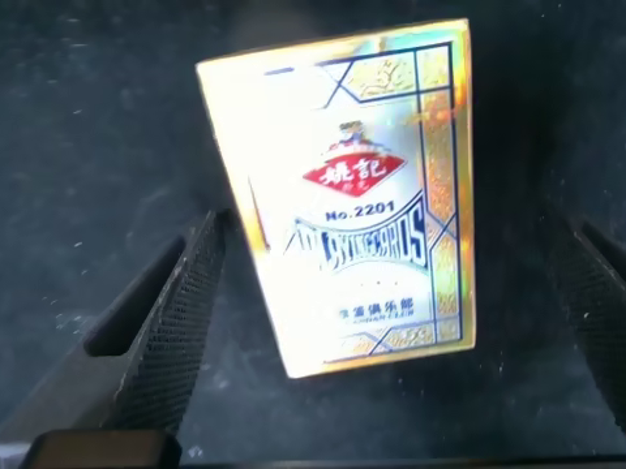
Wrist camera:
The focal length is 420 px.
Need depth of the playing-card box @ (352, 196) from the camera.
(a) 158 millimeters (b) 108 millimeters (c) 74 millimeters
b
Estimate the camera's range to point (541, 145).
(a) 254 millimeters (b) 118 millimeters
b
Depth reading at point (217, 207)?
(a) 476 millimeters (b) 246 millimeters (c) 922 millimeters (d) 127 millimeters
d
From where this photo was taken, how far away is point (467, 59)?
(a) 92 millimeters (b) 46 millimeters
a
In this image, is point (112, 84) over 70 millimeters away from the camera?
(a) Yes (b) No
a
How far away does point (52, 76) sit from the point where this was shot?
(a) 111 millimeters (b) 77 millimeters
a
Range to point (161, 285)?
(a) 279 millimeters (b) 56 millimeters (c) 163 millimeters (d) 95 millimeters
d
